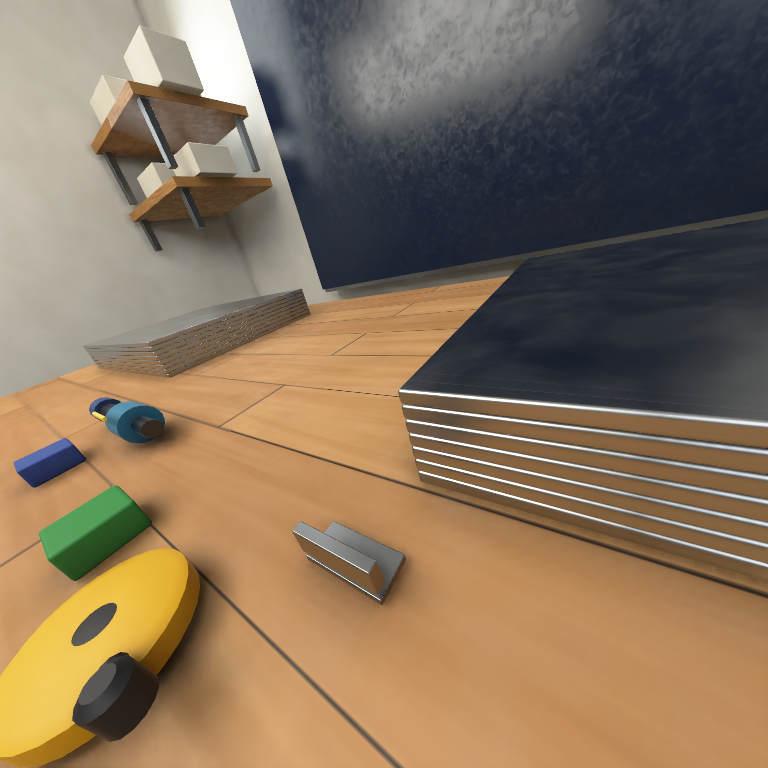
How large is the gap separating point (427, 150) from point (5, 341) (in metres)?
2.489

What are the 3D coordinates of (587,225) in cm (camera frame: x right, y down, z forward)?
(83.9, -65.4, 118.0)

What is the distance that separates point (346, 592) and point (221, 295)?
288.9 centimetres

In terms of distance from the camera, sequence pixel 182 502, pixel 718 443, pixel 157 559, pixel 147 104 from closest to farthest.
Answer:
pixel 718 443
pixel 157 559
pixel 182 502
pixel 147 104

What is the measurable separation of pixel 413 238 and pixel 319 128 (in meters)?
0.783

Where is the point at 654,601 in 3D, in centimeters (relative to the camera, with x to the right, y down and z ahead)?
(12.2, 9.8, 12.9)

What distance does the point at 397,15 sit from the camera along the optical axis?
1173 millimetres

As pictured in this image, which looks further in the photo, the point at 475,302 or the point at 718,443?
the point at 475,302

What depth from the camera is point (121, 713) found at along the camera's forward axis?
0.110m

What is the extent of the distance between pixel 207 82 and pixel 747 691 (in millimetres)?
3169

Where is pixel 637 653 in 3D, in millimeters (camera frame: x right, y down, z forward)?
(103, 110, 116)

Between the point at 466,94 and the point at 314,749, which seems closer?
the point at 314,749

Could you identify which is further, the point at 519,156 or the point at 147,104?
the point at 147,104

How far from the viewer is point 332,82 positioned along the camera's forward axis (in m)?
1.418

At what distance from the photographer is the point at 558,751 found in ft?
0.329

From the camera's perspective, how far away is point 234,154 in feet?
7.028

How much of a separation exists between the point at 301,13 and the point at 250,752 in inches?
89.84

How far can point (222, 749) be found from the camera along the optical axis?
120mm

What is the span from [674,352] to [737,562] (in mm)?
99

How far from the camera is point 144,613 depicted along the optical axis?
0.155m

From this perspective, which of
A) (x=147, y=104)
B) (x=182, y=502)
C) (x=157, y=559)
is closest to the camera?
(x=157, y=559)

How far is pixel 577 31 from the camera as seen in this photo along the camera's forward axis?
0.958m

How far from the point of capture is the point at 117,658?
0.120 m
